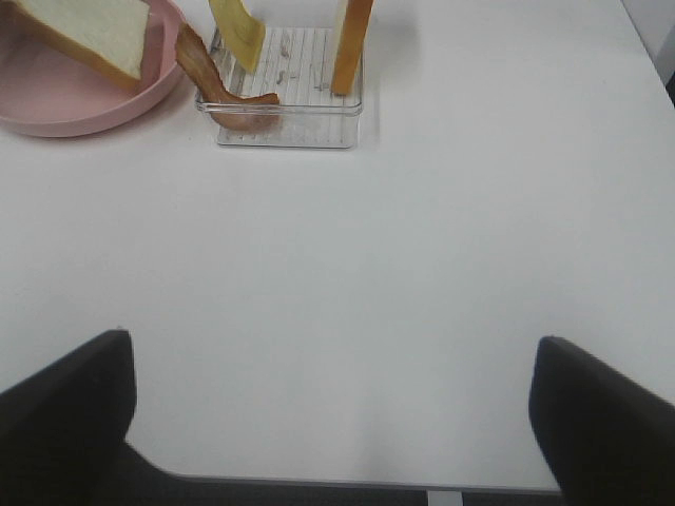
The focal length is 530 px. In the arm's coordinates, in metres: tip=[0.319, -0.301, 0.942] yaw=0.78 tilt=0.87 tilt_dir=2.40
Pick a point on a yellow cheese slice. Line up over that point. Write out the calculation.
Yellow cheese slice: at (243, 32)
Going straight down, the gripper lands at: (349, 465)
Offset right in the image ≈ -0.095 m
Offset up in the image ≈ 0.377 m
Image right, in the arm's axes = (cos(yaw), sin(yaw)) = (cos(0.78), sin(0.78)) = (0.711, 0.703)
Image up, in the arm's axes = (-sin(yaw), cos(yaw)) = (-0.703, 0.711)
Move = offset right × image right + offset up × image up = -0.095 × (0.711, 0.703) + 0.377 × (-0.703, 0.711) = (-0.333, 0.201) m
New position = tip + move = (0.319, -0.301) + (-0.333, 0.201) = (-0.014, -0.100) m
Distance to move = √((-0.333)² + 0.201²) = 0.389 m
Lined up before moving (within 0.02 m)? 0.389 ≥ 0.02, so no
